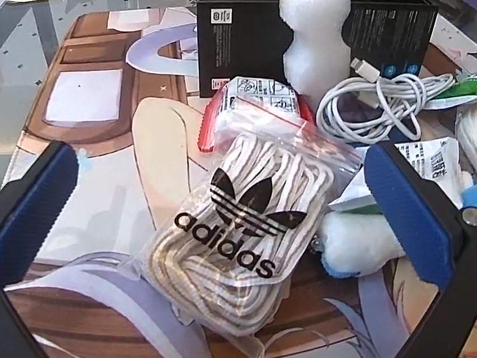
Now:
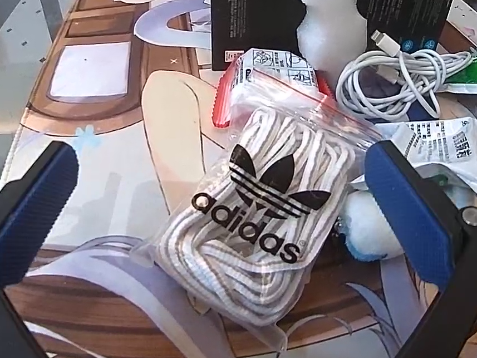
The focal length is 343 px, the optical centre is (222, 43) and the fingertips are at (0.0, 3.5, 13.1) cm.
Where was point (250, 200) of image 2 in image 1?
[230, 219]
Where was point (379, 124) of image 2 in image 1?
[359, 147]
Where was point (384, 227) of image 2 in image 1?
[359, 245]
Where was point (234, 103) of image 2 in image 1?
[217, 129]
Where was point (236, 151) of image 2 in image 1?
[217, 174]
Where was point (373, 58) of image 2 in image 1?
[353, 84]
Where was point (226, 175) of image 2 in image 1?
[208, 197]
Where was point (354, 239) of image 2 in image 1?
[329, 256]
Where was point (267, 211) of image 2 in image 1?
[245, 230]
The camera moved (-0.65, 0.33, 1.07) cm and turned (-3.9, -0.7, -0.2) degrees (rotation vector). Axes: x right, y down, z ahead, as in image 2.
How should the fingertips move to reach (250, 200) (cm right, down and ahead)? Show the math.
In image 1: (230, 219)
Lens distortion: too large to triangulate
Depth by eye ≈ 12.3 cm
Right of the camera ≈ 1.1 cm
Down from the camera ≈ 6.1 cm
Offset = (right, down, depth) - fingertips = (1.1, 6.1, 12.3) - (0.0, 3.5, 13.1) = (1.1, 2.6, -0.8) cm
Between the fingers? no
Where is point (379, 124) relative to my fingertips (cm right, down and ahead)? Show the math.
In image 1: (359, 147)
Lens distortion: too large to triangulate
Depth by eye ≈ 17.5 cm
Right of the camera ≈ 8.9 cm
Down from the camera ≈ 4.5 cm
Offset = (right, down, depth) - fingertips = (8.9, 4.5, 17.5) - (0.0, 3.5, 13.1) = (8.9, 1.0, 4.4) cm
Between the fingers? no
